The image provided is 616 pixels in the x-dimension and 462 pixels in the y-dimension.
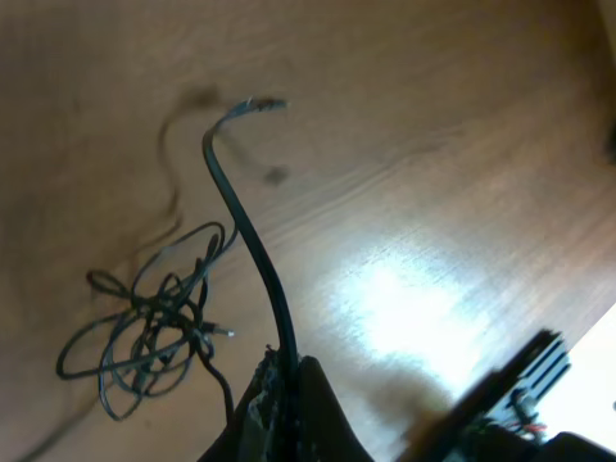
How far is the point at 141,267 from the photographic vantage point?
0.368m

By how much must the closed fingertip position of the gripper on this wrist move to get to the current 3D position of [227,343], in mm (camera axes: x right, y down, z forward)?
(-75, 75, 307)

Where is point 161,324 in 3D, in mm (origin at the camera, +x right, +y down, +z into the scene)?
(-133, 84, 374)

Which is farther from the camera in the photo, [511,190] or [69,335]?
[511,190]

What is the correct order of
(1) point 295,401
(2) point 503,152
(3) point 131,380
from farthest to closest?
(2) point 503,152 → (3) point 131,380 → (1) point 295,401

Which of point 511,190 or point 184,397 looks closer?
point 184,397

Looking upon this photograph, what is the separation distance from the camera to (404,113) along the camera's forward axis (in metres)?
0.500

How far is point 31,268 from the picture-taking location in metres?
0.331

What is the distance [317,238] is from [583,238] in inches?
18.34

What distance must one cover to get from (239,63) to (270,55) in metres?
0.035

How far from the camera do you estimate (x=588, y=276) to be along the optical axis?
65.8 centimetres

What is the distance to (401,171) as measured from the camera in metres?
0.497

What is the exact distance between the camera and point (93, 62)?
0.352 metres

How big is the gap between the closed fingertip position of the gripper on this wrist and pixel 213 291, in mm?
315

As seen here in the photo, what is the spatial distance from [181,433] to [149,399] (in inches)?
1.79

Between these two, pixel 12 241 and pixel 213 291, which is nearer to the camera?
pixel 12 241

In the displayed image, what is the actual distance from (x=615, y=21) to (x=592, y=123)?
0.165 meters

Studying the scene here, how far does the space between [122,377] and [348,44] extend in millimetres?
411

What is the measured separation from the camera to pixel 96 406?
35.1 centimetres

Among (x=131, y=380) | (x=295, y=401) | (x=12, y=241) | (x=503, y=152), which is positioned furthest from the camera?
(x=503, y=152)

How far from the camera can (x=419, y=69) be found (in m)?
0.510

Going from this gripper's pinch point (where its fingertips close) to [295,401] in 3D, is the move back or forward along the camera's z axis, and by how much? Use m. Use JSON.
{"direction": "back", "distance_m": 0.022}

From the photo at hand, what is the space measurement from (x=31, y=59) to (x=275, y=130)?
0.217m

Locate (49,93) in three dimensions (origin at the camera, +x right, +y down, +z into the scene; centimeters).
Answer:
(-21.4, -11.4, 33.8)

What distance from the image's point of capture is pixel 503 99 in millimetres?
576

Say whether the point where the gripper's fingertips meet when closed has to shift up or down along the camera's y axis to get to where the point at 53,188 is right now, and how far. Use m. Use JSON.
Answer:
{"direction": "up", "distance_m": 0.069}

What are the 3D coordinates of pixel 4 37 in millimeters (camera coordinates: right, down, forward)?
(-242, -154, 324)
